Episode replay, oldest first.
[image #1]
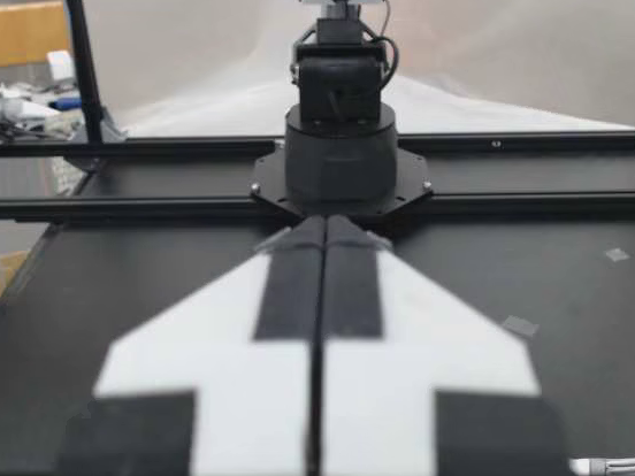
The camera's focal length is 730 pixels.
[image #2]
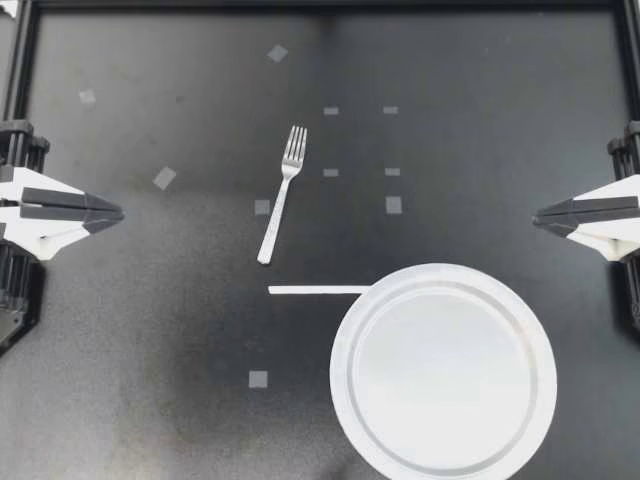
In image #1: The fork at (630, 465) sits forty-nine centimetres from the camera.
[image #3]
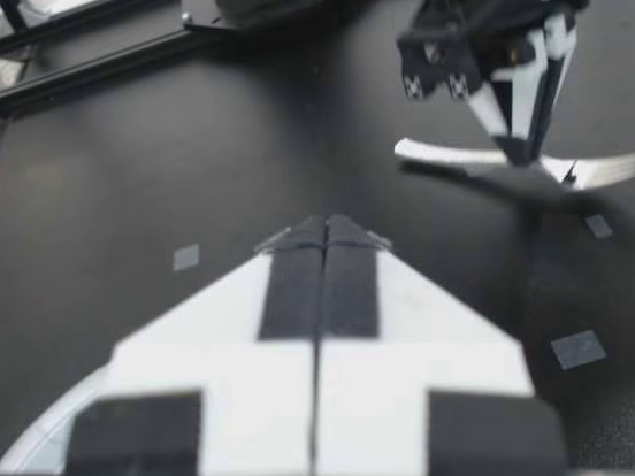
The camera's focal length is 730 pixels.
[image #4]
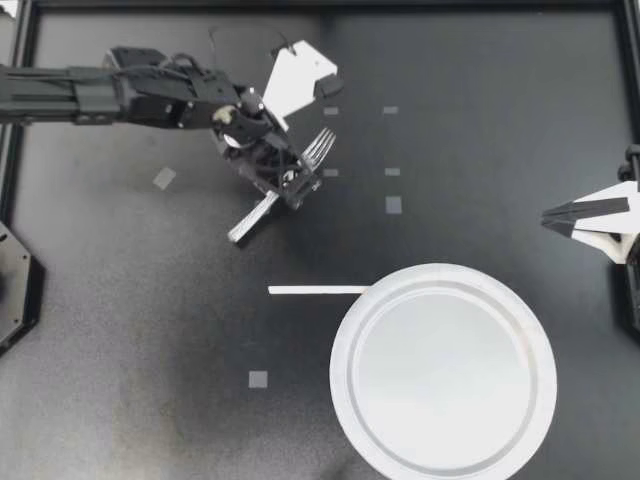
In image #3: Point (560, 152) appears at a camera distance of forty-nine centimetres.
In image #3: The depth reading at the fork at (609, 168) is forty-six centimetres.
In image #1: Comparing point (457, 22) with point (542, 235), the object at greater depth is point (457, 22).
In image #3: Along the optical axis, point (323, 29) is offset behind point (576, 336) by thirty-five centimetres.
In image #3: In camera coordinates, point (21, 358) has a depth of forty-nine centimetres.
